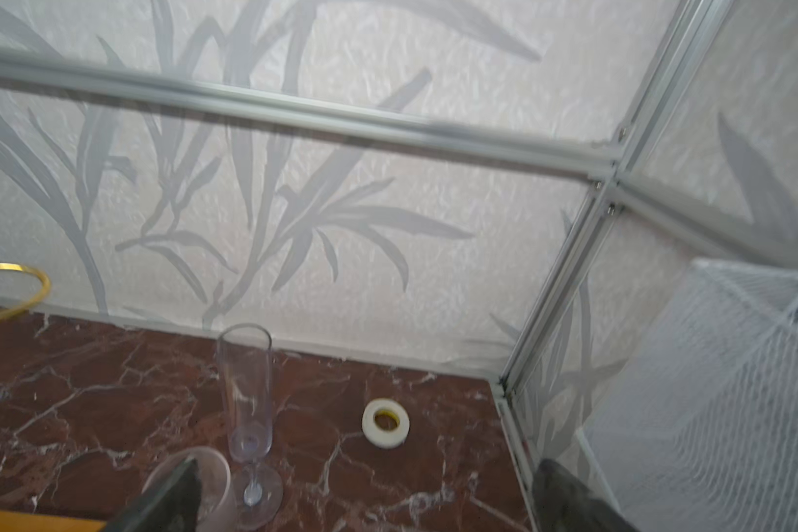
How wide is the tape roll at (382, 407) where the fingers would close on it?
7.4 cm, roughly.

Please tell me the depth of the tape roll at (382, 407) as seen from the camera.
Looks like 53.1 cm.

